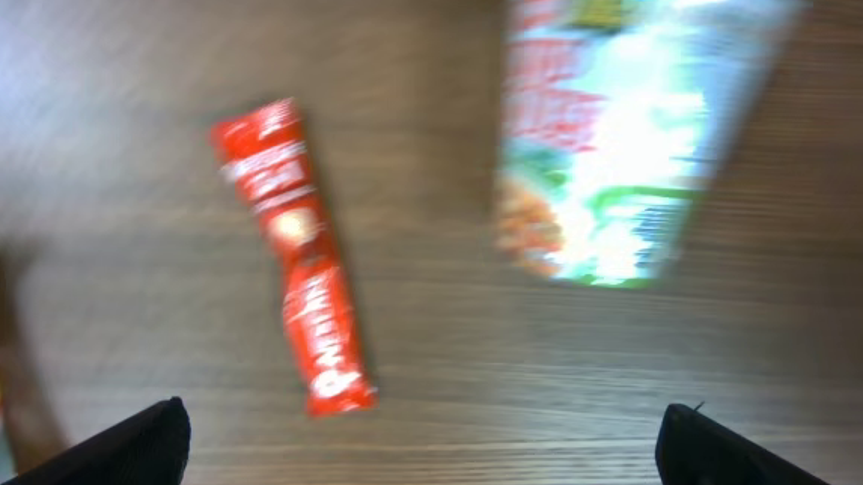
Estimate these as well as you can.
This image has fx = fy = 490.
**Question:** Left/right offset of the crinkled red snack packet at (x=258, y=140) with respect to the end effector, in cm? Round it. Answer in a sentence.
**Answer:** The off-center distance of the crinkled red snack packet at (x=258, y=140) from the gripper centerline is 8 cm left.

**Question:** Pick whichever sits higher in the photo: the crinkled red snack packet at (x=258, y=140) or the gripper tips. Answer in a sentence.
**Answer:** The crinkled red snack packet at (x=258, y=140) is higher in the photo.

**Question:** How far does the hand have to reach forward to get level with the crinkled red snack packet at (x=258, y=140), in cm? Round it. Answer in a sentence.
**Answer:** Along the gripper's pointing direction, the crinkled red snack packet at (x=258, y=140) lies ahead of the fingertips by 15 cm.

